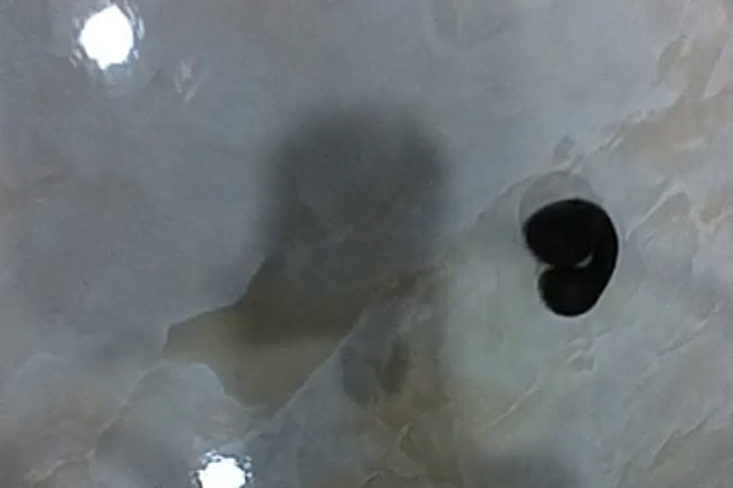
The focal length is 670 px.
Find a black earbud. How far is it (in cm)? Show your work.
Position in the image: (569, 234)
Edge pixels: (561, 200), (590, 308)
Size in the image = √((590 - 561)² + (308 - 200)²) = 112 px
True size ≈ 2.5 cm
Depth = focal length × true size / size in the image = 670 × 2.5 / 112 = 15.0 cm
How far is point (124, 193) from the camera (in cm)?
12.2
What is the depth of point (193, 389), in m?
0.138
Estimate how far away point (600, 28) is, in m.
0.143
